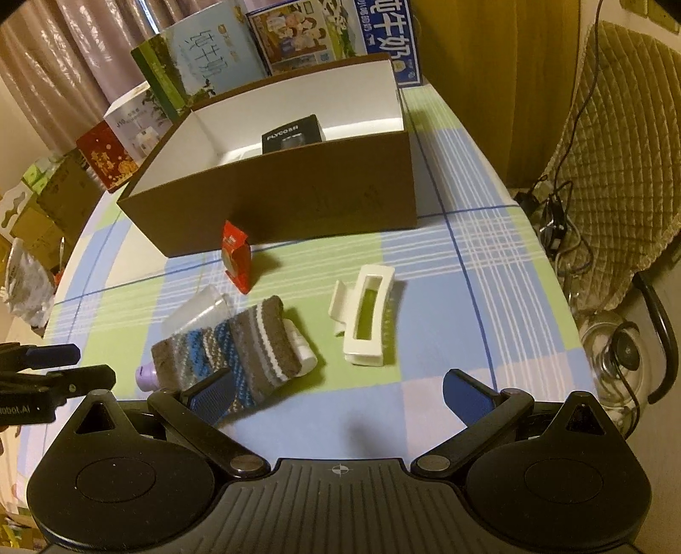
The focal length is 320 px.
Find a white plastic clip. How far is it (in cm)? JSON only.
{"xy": [374, 278], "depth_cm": 27.8}
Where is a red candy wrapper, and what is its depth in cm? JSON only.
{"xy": [235, 241], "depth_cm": 31.2}
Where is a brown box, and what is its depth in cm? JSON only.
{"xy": [207, 174], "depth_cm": 27.3}
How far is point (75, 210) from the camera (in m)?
0.972
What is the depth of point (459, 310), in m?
0.269
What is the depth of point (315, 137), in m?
0.353
